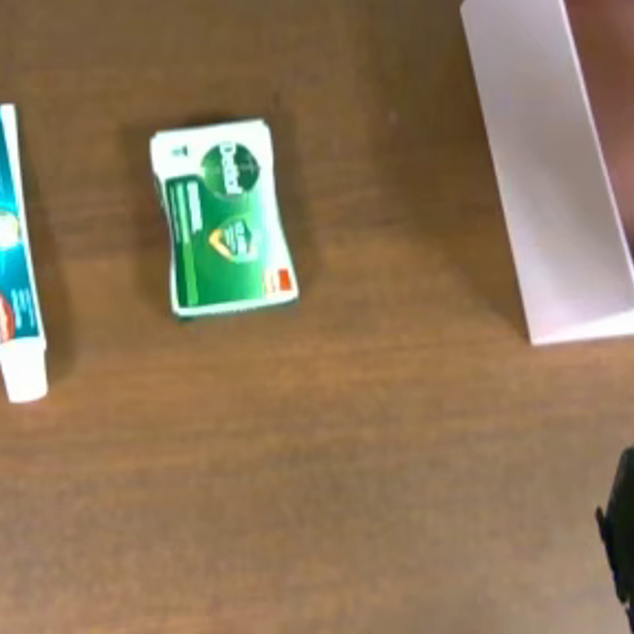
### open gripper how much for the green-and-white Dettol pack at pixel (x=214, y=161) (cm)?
Best guess: 4.9 centimetres.

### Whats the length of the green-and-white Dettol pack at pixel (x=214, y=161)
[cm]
Roughly 8.8 centimetres.

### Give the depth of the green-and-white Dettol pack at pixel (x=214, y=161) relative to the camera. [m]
It's 0.327 metres away.

